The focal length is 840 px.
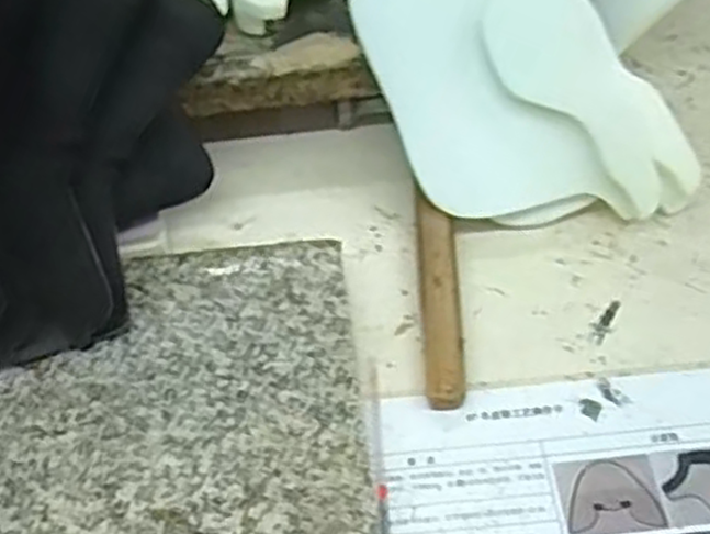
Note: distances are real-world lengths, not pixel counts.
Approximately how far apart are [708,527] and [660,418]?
63 mm

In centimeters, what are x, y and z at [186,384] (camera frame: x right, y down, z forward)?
(-8.9, 6.3, 43.4)

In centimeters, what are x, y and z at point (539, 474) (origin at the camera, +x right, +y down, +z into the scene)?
(9.5, 10.8, 42.9)

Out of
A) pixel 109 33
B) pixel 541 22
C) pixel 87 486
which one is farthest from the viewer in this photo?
pixel 541 22

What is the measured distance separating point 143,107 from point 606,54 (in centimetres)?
26.5

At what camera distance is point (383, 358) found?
0.471 meters

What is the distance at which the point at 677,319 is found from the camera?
490mm

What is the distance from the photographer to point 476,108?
514mm

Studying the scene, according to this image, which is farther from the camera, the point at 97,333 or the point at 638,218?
the point at 638,218

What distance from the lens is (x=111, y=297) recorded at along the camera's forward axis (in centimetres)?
43.5

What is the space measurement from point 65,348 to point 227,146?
191 millimetres

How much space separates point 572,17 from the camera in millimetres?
512

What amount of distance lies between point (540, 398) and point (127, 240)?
0.254m

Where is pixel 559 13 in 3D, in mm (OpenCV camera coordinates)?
(114, -138, 509)

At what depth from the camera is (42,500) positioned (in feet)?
1.281

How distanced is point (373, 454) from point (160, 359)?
12.4 centimetres

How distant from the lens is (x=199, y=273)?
1.572 ft

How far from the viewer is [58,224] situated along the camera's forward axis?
1.410 feet

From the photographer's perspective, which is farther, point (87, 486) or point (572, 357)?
point (572, 357)

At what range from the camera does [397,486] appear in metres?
0.423

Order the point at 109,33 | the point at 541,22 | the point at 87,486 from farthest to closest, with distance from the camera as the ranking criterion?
the point at 541,22 > the point at 109,33 > the point at 87,486

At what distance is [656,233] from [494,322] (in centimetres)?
12.1
